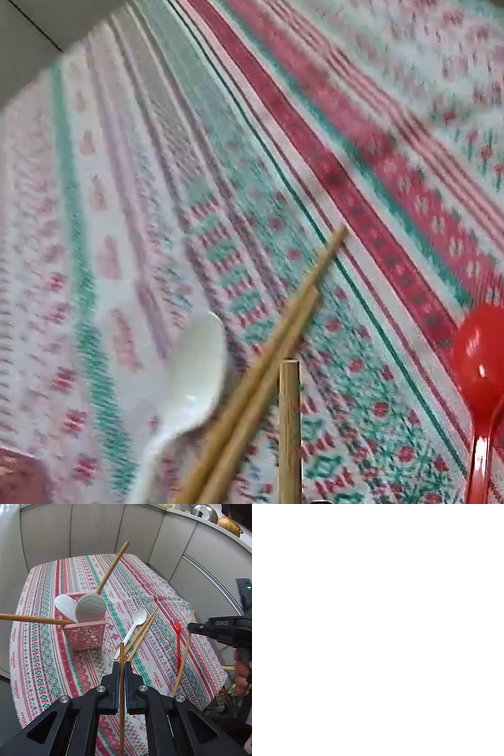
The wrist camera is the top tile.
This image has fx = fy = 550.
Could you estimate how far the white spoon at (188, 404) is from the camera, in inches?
9.3
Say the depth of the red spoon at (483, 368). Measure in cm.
18.6
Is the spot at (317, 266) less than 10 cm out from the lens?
No.
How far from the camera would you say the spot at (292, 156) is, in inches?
11.9
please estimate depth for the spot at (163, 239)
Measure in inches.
12.6
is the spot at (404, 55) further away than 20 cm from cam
Yes.
